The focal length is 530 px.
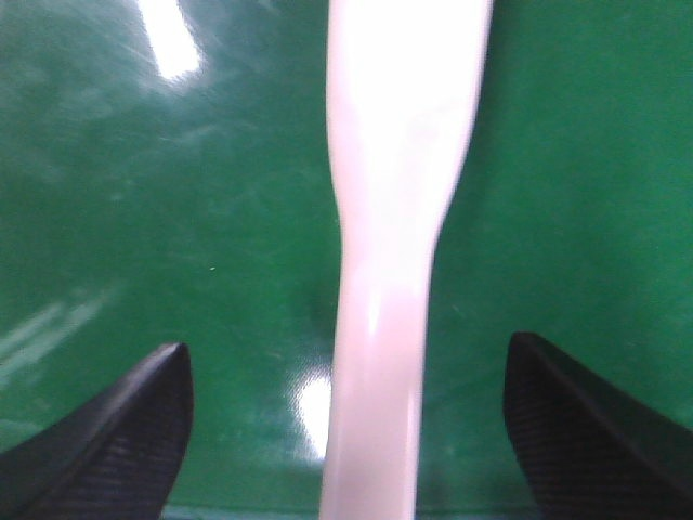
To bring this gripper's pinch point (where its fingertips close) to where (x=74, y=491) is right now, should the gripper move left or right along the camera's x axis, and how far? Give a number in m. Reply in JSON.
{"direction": "left", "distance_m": 0.034}

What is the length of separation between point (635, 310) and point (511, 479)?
0.299 ft

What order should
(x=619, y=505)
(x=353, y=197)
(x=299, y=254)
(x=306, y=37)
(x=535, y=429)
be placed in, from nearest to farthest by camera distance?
(x=619, y=505) → (x=535, y=429) → (x=353, y=197) → (x=306, y=37) → (x=299, y=254)

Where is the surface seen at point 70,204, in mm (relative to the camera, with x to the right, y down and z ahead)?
(-101, -14, 194)

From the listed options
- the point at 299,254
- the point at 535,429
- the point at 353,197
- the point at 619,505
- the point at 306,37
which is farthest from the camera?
the point at 299,254

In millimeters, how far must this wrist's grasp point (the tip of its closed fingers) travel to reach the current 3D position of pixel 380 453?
39

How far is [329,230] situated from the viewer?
204mm

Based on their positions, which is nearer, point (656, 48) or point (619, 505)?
point (619, 505)

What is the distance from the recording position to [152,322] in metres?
0.209

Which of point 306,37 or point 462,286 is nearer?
point 306,37

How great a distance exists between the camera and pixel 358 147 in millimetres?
139

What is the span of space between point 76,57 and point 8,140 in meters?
0.038

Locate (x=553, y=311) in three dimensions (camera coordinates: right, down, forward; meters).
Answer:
(0.083, 0.028, 0.218)

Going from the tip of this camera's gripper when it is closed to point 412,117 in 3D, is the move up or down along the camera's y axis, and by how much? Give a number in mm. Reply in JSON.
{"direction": "up", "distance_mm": 62}

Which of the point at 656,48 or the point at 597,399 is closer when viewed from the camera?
the point at 597,399

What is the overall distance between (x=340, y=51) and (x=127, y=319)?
0.444ft

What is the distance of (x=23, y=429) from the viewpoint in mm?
218

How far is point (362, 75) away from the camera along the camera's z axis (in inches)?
5.31

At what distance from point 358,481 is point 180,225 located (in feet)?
0.361

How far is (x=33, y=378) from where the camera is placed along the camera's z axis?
212 mm

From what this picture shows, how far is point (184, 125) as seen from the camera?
0.621 ft

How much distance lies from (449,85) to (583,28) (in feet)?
0.281

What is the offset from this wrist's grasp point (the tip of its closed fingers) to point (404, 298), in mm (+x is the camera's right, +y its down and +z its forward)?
(15, -15, 23)

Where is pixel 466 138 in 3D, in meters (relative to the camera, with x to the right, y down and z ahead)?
(0.032, -0.029, 0.146)

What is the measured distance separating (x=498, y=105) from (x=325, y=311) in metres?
0.102

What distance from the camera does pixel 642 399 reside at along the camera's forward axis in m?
0.232

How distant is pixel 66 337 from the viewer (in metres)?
0.208
